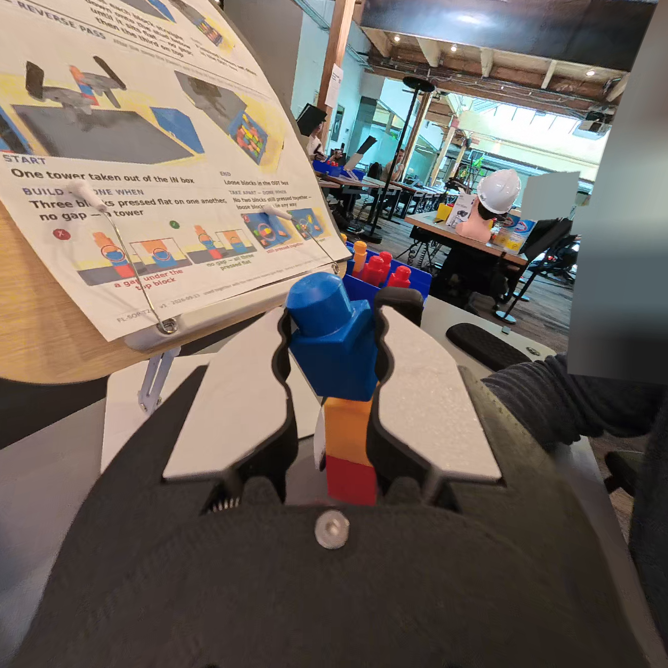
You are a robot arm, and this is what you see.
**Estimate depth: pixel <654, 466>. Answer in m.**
0.299

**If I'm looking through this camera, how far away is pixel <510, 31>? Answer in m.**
3.018

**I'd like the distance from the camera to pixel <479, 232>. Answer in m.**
1.669

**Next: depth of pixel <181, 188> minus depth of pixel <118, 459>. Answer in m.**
0.145

